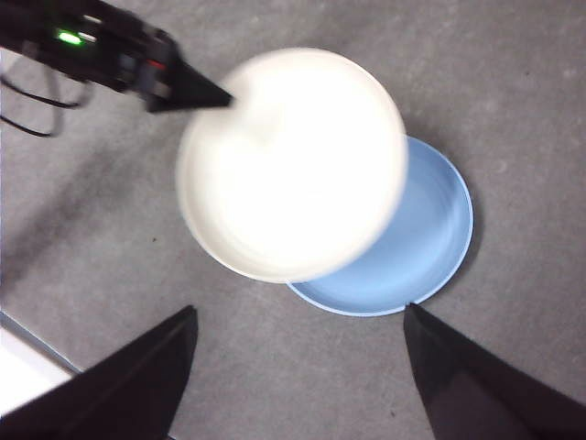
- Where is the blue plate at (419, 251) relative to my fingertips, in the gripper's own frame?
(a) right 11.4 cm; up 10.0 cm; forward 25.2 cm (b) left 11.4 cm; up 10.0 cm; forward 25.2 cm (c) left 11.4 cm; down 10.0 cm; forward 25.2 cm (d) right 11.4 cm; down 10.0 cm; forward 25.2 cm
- d
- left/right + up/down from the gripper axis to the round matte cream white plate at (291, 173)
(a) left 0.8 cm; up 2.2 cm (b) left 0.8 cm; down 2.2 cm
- b
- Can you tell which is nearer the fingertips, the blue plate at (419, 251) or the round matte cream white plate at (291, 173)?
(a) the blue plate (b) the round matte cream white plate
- b
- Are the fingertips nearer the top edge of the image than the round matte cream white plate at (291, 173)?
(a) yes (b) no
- b
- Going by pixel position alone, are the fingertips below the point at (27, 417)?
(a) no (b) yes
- a
